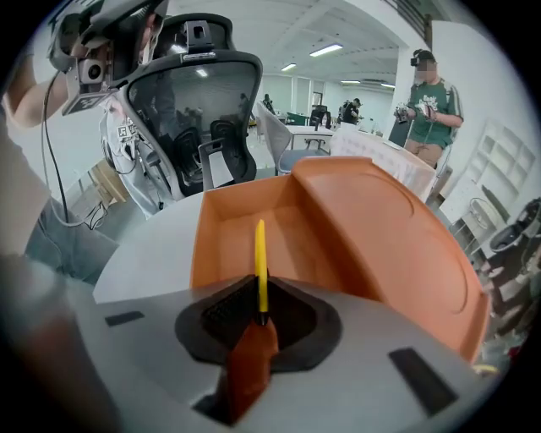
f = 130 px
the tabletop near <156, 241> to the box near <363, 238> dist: 10 inches
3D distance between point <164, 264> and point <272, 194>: 7 inches
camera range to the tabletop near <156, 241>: 7 inches
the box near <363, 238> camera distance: 3 inches
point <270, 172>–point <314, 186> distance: 65 inches
